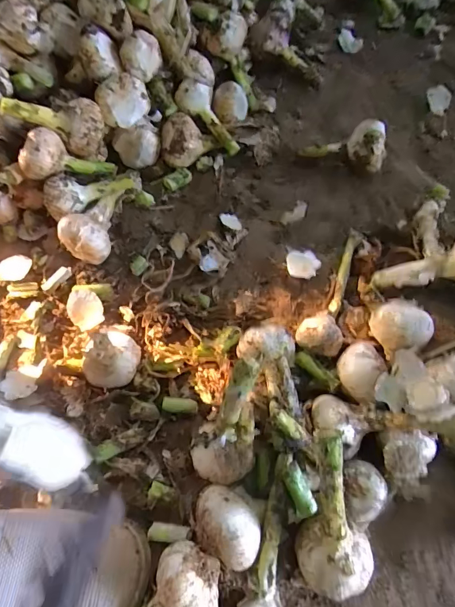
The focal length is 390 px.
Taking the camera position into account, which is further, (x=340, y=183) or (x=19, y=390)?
(x=340, y=183)

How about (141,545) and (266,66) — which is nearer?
(141,545)

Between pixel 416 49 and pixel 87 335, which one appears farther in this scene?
pixel 416 49

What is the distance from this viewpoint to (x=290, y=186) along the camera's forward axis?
0.487m

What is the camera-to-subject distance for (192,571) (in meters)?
0.284

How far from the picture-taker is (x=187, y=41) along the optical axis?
1.542 feet

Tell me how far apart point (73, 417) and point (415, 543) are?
1.083ft

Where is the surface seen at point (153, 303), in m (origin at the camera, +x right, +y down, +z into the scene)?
(-0.083, 0.000, 0.428)

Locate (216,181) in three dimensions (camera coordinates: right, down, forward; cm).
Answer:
(-1.4, -15.5, 49.1)

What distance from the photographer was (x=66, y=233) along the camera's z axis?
1.343 feet

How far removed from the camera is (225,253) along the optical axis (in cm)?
44.8

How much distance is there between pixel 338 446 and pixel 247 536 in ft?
0.354

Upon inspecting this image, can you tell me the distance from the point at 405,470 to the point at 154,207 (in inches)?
15.24

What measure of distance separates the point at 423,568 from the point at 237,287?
309 millimetres

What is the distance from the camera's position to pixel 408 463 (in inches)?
12.60

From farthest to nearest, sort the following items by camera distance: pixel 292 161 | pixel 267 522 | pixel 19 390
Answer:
pixel 292 161 > pixel 19 390 > pixel 267 522

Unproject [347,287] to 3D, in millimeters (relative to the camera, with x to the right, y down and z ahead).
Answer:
(134, -18, 430)

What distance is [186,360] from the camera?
0.401 metres

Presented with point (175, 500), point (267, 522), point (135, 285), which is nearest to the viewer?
point (267, 522)

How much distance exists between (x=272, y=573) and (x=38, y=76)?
54.3cm

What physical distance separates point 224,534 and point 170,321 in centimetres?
20.9

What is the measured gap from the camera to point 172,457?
0.365 m

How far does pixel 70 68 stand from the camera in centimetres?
45.8
